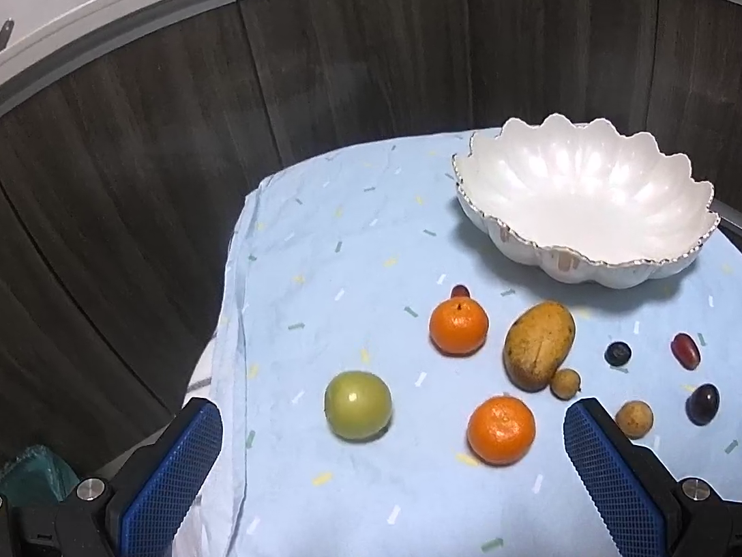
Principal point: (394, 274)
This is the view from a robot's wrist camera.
Q1. What translation vector, in millimeters, points from the camera to the blueberry? Axes: x right, y down, z forward.
A1. (176, 57, 291)

Q2. Give the position of the red grape in the camera frame (x right, y down, z forward), in millimeters.
A2. (239, 57, 277)

Q3. If the camera's axes are x right, y down, z forward, what are the coordinates of the dark plum relative to the camera, in millimeters?
A3. (227, 89, 235)

Q4. Report x, y, z in millimeters for the green apple, relative to the camera, with axes x right, y down, z forward.
A4. (-22, 80, 261)

Q5. Could you estimate the x, y, z coordinates of the yellow mango relative to the camera? I'd like them in millimeters, and the axes are x right, y down, z forward.
A5. (105, 46, 289)

